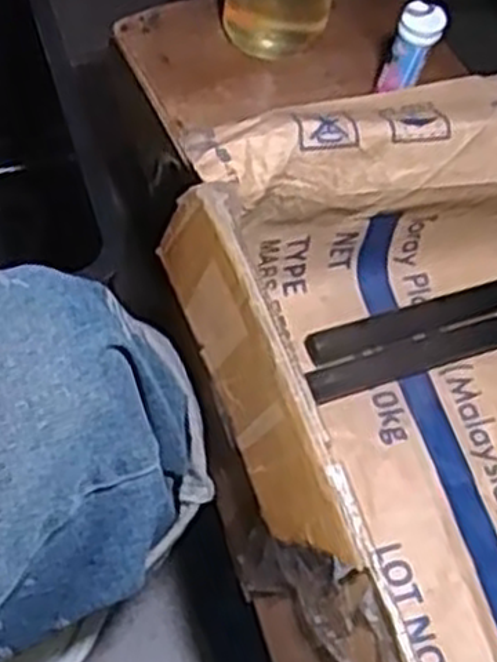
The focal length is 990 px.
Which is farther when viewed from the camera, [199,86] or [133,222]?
[133,222]

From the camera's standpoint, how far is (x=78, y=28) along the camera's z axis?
1.192m

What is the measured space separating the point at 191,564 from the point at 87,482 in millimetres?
417

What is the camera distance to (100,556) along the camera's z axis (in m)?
0.486

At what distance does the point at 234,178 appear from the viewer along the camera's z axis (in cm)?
62.6

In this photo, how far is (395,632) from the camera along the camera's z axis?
50.7 cm

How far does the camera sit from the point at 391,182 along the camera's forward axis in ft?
2.197

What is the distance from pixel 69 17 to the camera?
118.8cm

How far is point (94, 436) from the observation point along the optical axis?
449 mm

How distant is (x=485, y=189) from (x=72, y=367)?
0.366 m

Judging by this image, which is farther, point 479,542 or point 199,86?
point 199,86

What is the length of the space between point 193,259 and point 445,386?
21.5 cm

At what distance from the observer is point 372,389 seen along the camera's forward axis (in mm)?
710

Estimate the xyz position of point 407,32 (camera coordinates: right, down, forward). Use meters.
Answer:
(0.120, -0.226, 0.755)

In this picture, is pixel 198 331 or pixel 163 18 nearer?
pixel 198 331

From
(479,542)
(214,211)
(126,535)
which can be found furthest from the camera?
(479,542)

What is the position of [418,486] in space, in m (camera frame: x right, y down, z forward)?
(0.114, 0.105, 0.686)

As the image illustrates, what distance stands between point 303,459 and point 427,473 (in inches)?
6.89

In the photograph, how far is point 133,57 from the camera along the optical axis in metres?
0.845

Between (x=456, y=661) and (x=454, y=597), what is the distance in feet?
0.127

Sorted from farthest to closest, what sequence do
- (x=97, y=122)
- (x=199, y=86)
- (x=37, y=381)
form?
(x=97, y=122) > (x=199, y=86) > (x=37, y=381)

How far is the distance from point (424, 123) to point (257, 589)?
1.049 feet

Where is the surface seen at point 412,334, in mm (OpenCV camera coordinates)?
(117, 2, 727)
